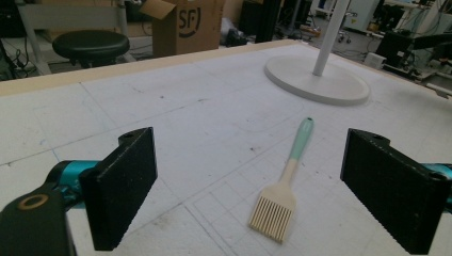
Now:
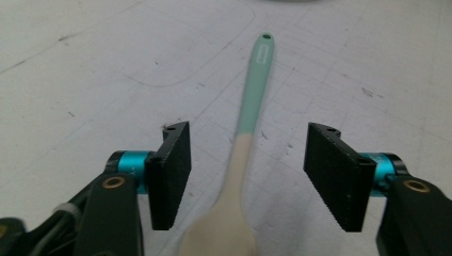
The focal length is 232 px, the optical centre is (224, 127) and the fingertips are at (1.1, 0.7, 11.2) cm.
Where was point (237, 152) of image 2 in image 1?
[289, 166]
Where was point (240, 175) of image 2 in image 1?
[289, 176]
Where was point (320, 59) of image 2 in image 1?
[341, 136]
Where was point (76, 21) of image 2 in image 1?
[206, 93]
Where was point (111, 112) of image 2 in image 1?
[225, 137]
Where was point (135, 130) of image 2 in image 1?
[237, 147]
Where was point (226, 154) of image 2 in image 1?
[282, 167]
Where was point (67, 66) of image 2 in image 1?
[203, 113]
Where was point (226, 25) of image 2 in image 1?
[286, 109]
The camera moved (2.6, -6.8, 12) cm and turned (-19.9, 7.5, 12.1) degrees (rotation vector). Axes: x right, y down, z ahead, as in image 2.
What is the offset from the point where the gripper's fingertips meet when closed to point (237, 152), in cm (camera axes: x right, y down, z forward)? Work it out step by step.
Match in image 1: (289, 166)
Lens distortion: small
Corrected for the turn = (289, 166) rotated by (19.9, -7.5, -12.1) degrees = (256, 74)
Parallax in y = 74 - 152 = -78 px
Pixels from centre = 74 - 127 = -53 px
Depth = (focal length * move down - pixels from centre * move ahead) / parallax = (232 * (-6.8) - (-53) * 12) / (-78) = (-1577.6 - (-636)) / (-78) = -941.6 / (-78) = 12.1 cm
Right of the camera = (x - centre x) * depth / focal length = (237 - 224) * 12.1 / 232 = 0.7 cm
Down from the camera = (y - centre y) * depth / focal length = (152 - 127) * 12.1 / 232 = 1.3 cm
Offset = (right, down, depth) - fingertips = (0.7, 1.3, 12.1) - (1.1, 0.7, 11.2) = (-0.4, 0.6, 0.9) cm
Between the fingers? maybe
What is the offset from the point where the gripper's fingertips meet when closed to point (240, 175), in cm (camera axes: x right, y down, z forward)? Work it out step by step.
Match in image 1: (289, 176)
Lens distortion: small
Corrected for the turn = (289, 176) rotated by (19.9, -7.5, -12.1) degrees = (257, 84)
Parallax in y = 84 - 175 = -91 px
Pixels from centre = 84 - 127 = -43 px
Depth = (focal length * move down - pixels from centre * move ahead) / parallax = (232 * (-6.8) - (-43) * 12) / (-91) = (-1577.6 - (-516)) / (-91) = -1061.6 / (-91) = 11.7 cm
Right of the camera = (x - centre x) * depth / focal length = (240 - 224) * 11.7 / 232 = 0.8 cm
Down from the camera = (y - centre y) * depth / focal length = (175 - 127) * 11.7 / 232 = 2.4 cm
Offset = (right, down, depth) - fingertips = (0.8, 2.4, 11.7) - (1.1, 0.7, 11.2) = (-0.3, 1.7, 0.5) cm
Between the fingers? maybe
